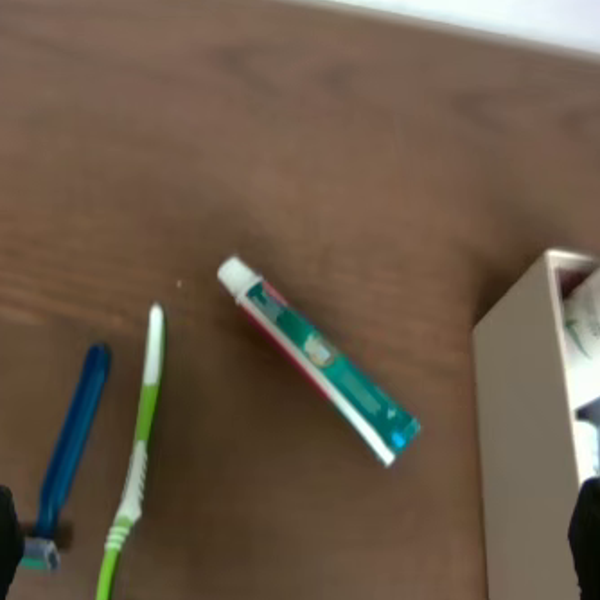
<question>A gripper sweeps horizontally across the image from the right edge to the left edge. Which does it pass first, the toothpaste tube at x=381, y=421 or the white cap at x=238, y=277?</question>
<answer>the toothpaste tube</answer>
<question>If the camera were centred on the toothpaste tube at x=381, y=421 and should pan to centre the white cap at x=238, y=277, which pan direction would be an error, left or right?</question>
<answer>right</answer>
